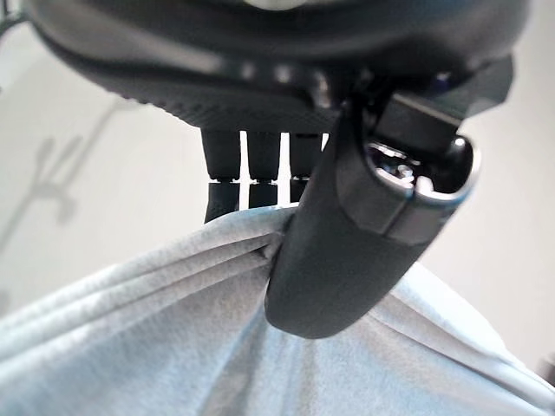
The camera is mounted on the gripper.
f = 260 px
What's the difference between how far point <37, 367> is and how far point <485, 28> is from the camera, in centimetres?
4.2 cm
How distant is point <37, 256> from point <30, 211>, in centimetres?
9.6 cm
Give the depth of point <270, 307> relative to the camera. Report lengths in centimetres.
9.3 cm
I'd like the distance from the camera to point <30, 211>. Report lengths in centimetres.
52.4 cm
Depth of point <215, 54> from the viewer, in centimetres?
4.5 cm
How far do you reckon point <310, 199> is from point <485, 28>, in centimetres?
4.2 cm
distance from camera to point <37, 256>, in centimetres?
50.4 cm
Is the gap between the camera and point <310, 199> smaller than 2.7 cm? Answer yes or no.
No
